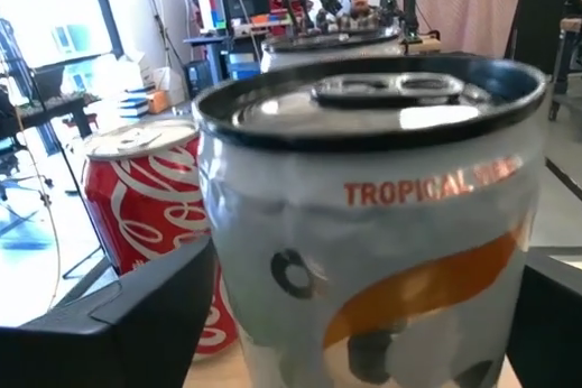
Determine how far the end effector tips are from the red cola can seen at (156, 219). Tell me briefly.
The distance separating the red cola can seen at (156, 219) from the fingertips is 3.4 inches.
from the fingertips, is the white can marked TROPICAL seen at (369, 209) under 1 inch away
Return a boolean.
false
